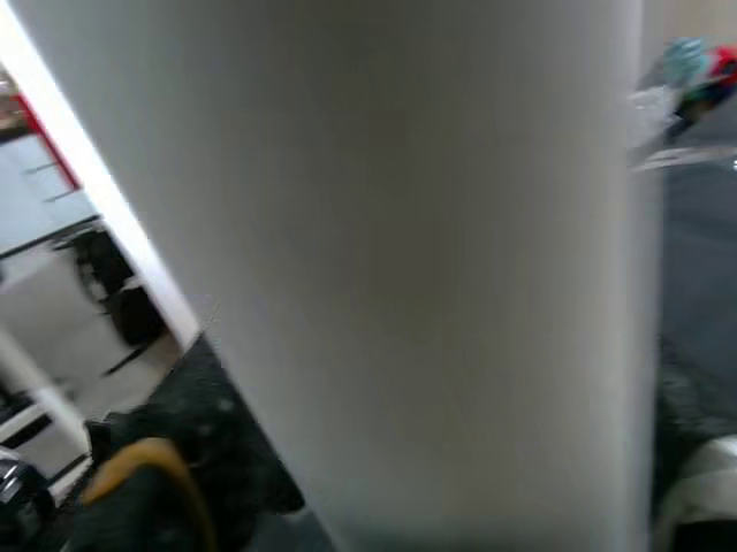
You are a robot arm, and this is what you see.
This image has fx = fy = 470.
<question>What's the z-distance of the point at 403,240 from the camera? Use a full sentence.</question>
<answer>The image puts the point at 403,240 at a depth of 4.3 centimetres.</answer>
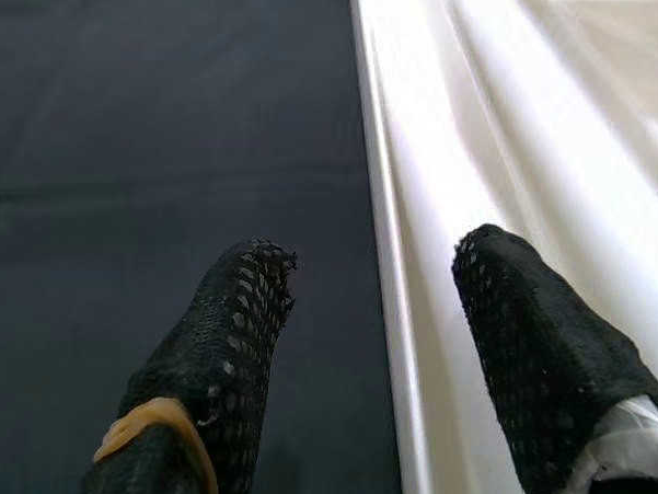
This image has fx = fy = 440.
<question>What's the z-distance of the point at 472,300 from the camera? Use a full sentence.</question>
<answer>The image puts the point at 472,300 at a depth of 9.0 centimetres.</answer>
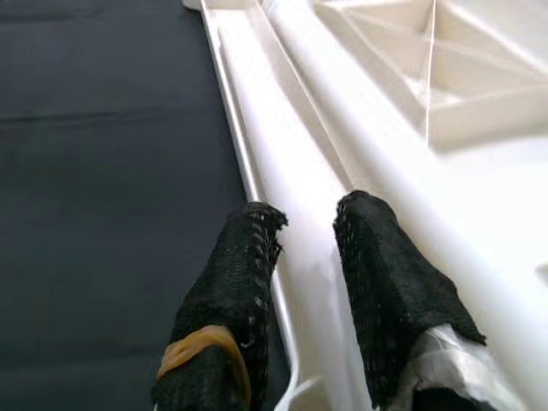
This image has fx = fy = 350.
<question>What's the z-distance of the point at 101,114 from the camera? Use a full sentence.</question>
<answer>The image puts the point at 101,114 at a depth of 29.3 centimetres.</answer>
